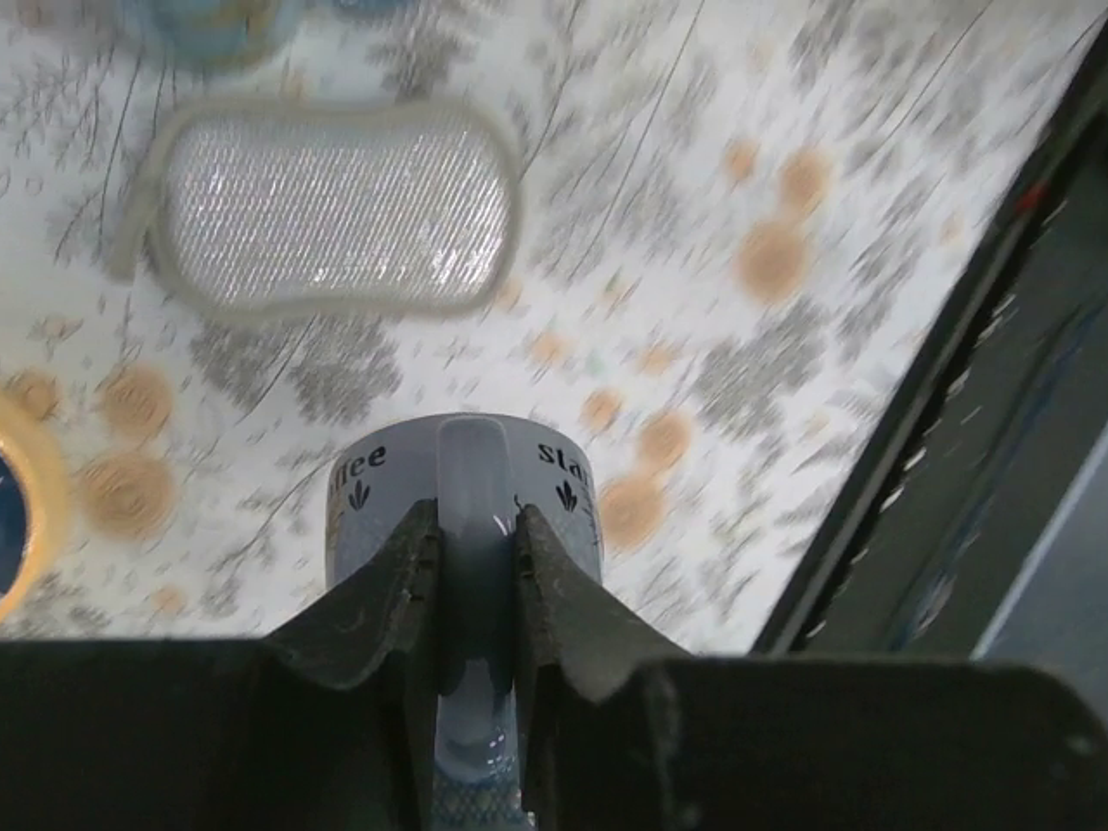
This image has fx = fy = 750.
Prompt: A puck slides from the sponge at (329, 208) horizontally toward the right border of the image. Will it go over the image's central vertical line? Answer in JSON.
Response: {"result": "yes"}

Prompt: Switching sharp focus from the sponge at (329, 208) to the grey mug at (463, 494), should the focus distance move nearer or farther? Answer in JSON.
Response: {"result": "nearer"}

Prompt: Suppose a depth sensor read the grey mug at (463, 494) as exactly as far away as the sponge at (329, 208), and the reading for the sponge at (329, 208) was accurate. Was the reading for the grey mug at (463, 494) too high or too low? Answer in JSON.
Response: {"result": "too high"}

Prompt: To set a sponge in the same half of the image as the sponge at (329, 208), should the robot put it in the right or left half? Answer in JSON.
Response: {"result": "left"}

Prompt: After a quarter turn clockwise of the image, which of the sponge at (329, 208) or the grey mug at (463, 494) lies closer to the left edge? Answer in JSON.
Response: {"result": "the grey mug"}

